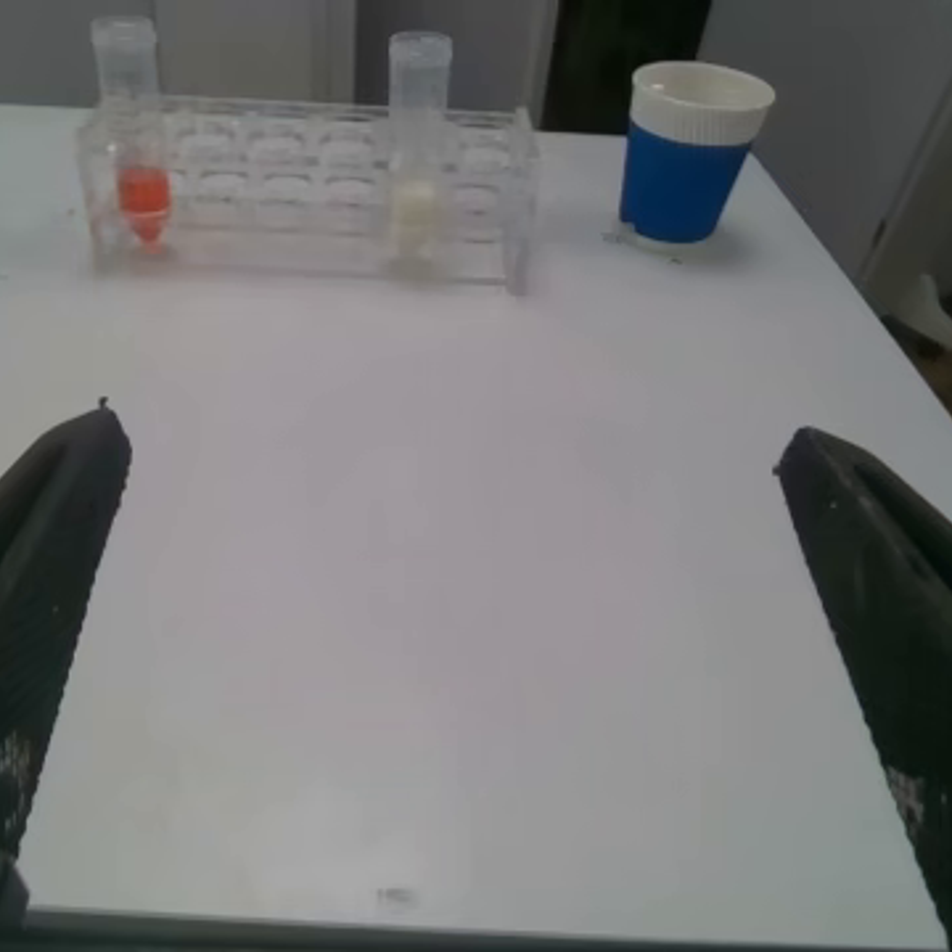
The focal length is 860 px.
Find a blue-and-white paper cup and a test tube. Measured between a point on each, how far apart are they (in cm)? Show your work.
Blue-and-white paper cup: pixel (696, 104), depth ≈ 45.6 cm
Test tube: pixel (144, 159), depth ≈ 46.3 cm
Offset in the image plane ≈ 29.8 cm
Depth offset = 46.3 − 45.6 = 0.7 cm
Distance = √(offset in the image plane² + depth offset²) = √(29.8² + 0.7²) = 29.8 cm
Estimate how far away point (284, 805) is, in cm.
26.0
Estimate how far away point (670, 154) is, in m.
0.478
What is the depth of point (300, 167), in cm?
47.3
